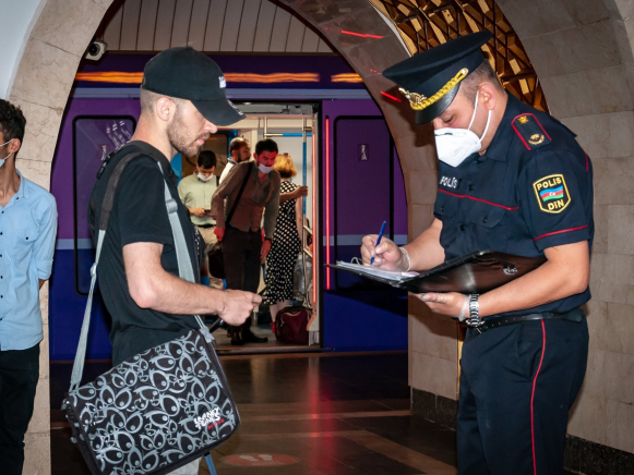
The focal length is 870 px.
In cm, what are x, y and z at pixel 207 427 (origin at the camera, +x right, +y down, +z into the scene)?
(-29, 50, 230)

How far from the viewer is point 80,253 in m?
8.64

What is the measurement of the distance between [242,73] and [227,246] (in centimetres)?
179

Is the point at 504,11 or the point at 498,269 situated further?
the point at 504,11

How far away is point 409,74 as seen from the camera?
106 inches

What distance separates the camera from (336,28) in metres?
6.48

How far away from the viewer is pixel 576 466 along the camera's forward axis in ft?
17.0

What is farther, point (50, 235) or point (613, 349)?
point (613, 349)

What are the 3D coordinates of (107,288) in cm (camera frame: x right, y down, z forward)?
(-58, 14, 238)

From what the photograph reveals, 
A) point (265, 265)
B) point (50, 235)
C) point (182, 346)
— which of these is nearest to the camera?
point (182, 346)

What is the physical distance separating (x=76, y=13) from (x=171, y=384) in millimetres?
2859

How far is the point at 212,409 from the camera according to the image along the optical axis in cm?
231

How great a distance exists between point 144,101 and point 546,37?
3191 mm

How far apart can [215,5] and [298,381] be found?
4021mm

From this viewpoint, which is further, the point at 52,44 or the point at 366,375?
the point at 366,375

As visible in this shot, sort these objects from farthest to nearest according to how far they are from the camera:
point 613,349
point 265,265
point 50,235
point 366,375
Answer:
point 265,265, point 366,375, point 613,349, point 50,235

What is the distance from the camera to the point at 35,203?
4.10 metres

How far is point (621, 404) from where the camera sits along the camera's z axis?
4897mm

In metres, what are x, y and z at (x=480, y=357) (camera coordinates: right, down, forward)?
(0.50, 0.37, 2.70)

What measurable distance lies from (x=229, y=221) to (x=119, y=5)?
2.45m

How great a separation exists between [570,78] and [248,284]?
4785 mm

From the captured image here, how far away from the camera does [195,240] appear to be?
8.30 ft

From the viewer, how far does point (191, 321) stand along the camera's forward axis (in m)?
2.43
